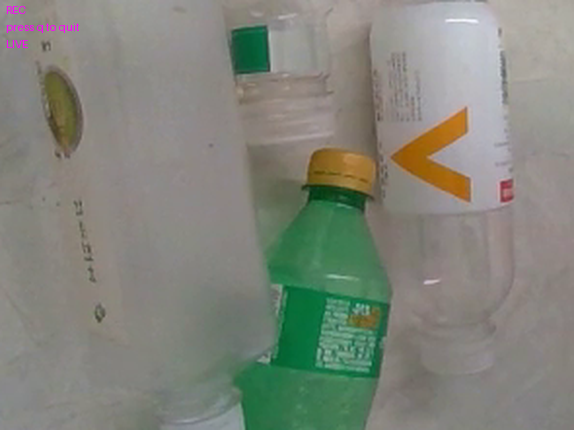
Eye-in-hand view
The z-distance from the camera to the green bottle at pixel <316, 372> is 305 mm.
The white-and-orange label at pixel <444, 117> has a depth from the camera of 346 mm.
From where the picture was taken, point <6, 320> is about 286 mm away.
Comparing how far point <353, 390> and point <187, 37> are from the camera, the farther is point <353, 390>.
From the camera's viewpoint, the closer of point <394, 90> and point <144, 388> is point <144, 388>.
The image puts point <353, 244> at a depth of 324 mm.
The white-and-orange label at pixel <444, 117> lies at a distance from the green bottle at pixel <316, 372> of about 129 mm.
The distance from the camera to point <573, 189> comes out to 526 mm.
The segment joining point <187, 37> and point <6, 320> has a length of 118 mm.
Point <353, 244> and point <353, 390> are 59 mm apart.
